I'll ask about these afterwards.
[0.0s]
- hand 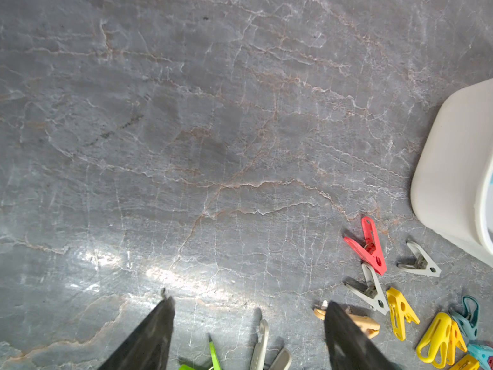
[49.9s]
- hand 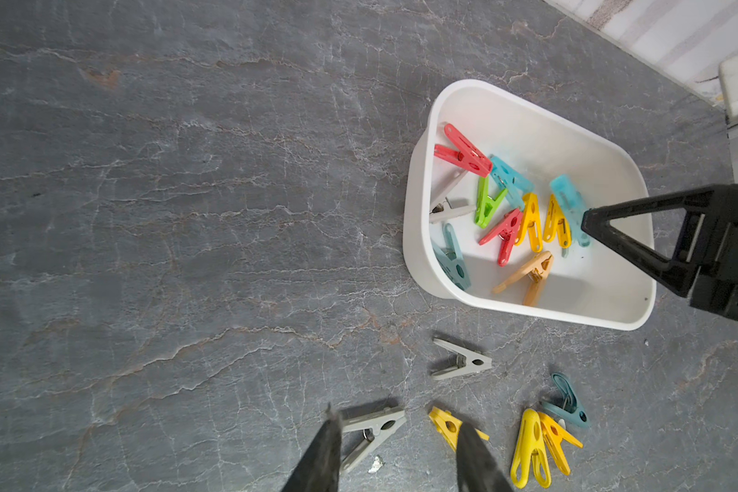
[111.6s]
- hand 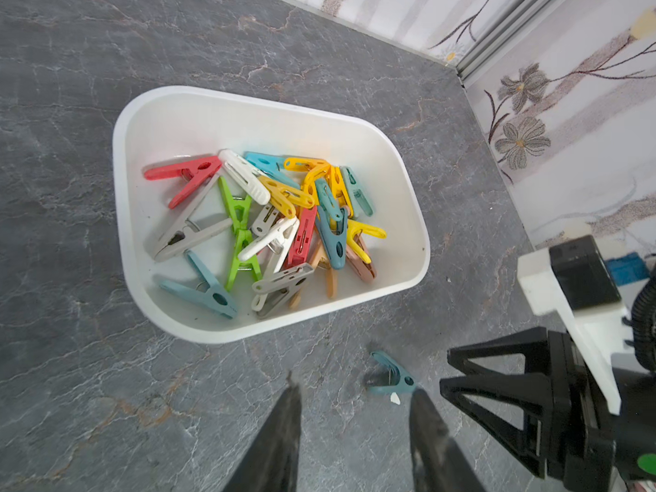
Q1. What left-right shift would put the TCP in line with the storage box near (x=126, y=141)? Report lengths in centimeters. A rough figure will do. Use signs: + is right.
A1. -13

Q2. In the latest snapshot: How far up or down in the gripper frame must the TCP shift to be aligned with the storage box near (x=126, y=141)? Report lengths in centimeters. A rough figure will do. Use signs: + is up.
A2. 5

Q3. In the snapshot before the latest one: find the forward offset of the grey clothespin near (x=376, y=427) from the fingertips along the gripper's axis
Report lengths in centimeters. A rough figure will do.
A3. 8

